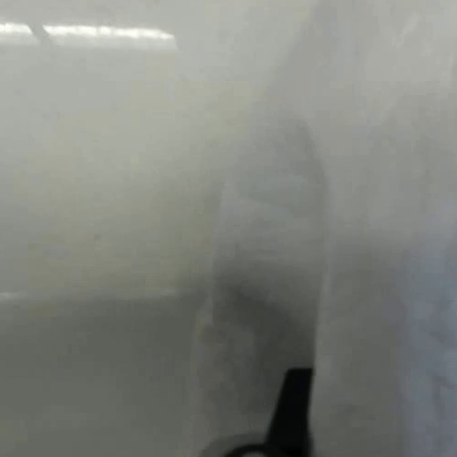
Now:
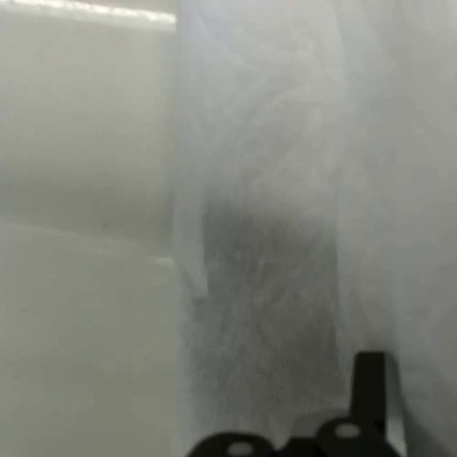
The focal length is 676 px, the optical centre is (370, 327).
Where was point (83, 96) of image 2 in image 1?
[60, 91]
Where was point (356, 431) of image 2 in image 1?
on the gripper
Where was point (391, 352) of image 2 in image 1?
moved
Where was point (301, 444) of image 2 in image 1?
on the gripper
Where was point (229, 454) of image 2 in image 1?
on the gripper
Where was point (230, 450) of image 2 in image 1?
on the gripper
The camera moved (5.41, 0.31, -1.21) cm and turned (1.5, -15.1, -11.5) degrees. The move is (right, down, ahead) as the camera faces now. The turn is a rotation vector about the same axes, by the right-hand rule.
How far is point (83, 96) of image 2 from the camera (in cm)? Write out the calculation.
Same point in image 1: (60, 91)
Lens distortion: small
Without the rotation = (60, 91) rotated by (-1.5, 15.1, 11.5) degrees = (303, 91)
Shift in x = 303 − 83 = 220 px
Pixels from centre = 303 − 370 = -67 px
Depth = (focal length × move right − pixels from centre × move ahead) / shift = (676 × 5.41 − (-67) × (-1.21)) / 220 = (3657.16 − 81.07) / 220 = 3576.09 / 220 = 16.3 cm
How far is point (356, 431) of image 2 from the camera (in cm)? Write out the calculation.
Same point in image 1: it moves with the camera, so can't triangulate
Estimated depth ≈ 12.4 cm
